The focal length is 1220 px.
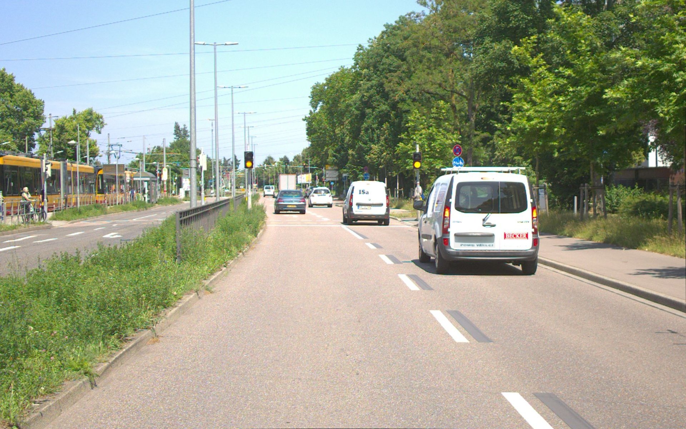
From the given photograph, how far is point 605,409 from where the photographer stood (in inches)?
336

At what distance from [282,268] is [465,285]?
15.2ft

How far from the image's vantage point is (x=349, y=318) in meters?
14.1

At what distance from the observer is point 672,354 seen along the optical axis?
11.5 meters

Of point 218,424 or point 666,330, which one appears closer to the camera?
point 218,424

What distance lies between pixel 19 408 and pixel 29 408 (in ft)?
0.19

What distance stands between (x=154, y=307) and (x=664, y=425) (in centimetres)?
543

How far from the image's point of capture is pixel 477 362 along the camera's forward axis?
35.4 ft

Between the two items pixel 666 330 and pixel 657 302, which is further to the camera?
pixel 657 302

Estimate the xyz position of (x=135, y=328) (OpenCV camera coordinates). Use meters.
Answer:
(-1.84, 1.05, 10.94)

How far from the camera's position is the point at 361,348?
1163 cm

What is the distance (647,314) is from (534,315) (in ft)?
4.73

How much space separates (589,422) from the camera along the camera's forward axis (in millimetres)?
7983

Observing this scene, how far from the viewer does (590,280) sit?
66.6ft

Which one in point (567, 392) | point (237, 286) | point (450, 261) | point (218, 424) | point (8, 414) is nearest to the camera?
point (8, 414)

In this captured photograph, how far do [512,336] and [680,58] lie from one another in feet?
46.5

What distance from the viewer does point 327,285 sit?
18.4m

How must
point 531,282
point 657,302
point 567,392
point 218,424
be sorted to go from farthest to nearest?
point 531,282 → point 657,302 → point 567,392 → point 218,424

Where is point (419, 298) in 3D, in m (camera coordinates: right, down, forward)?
(1.08, 1.20, 16.73)

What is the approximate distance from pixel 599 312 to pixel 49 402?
29.3ft

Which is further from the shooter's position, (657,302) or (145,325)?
(657,302)

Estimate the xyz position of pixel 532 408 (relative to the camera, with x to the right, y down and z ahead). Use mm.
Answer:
(1342, 1381, 8586)

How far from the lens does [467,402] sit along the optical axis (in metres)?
8.83
